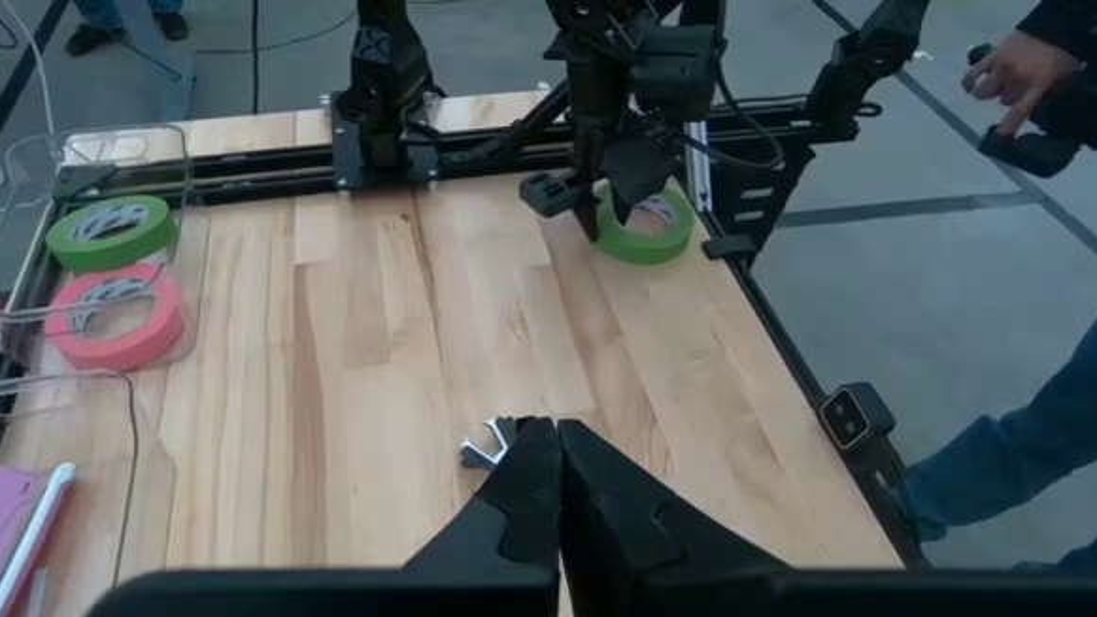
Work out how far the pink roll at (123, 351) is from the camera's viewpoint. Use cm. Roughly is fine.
56
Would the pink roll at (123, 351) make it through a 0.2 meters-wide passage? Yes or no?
Yes
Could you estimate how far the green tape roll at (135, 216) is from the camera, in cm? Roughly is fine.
66
